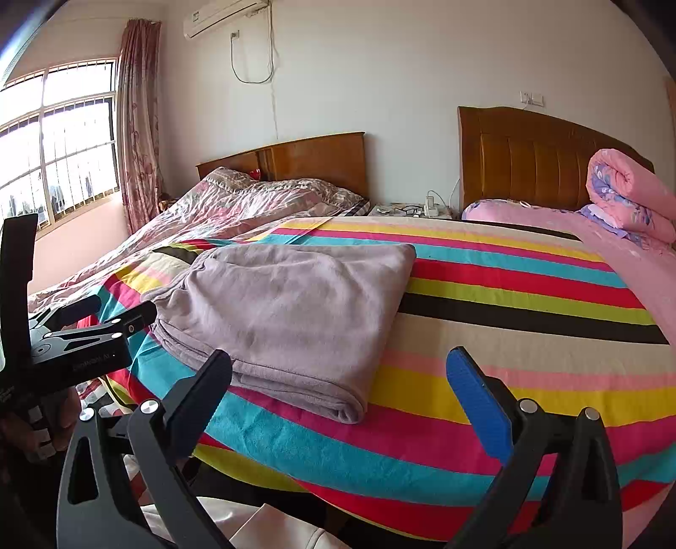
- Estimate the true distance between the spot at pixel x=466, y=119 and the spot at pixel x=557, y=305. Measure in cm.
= 137.5
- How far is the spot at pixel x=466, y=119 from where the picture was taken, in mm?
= 1154
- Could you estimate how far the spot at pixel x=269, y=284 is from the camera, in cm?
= 28.9
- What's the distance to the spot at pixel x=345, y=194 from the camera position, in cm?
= 152.7
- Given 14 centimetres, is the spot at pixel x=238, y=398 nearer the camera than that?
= No.
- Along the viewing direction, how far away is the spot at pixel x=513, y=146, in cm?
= 108.9
